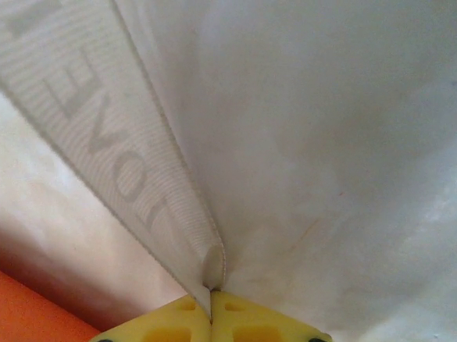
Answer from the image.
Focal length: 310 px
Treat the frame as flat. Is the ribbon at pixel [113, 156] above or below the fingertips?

above

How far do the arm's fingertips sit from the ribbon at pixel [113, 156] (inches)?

2.3 inches

